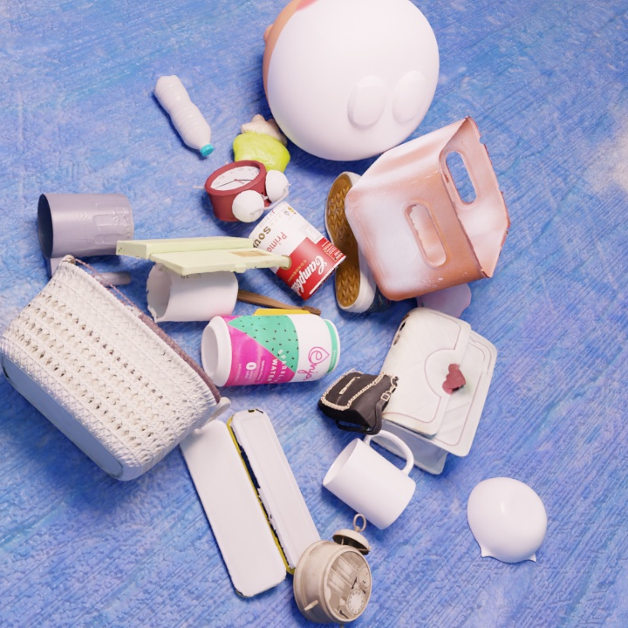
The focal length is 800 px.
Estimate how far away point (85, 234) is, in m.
0.98
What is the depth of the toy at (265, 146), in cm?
122.7
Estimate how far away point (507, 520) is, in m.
1.05
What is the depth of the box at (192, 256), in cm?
102.3
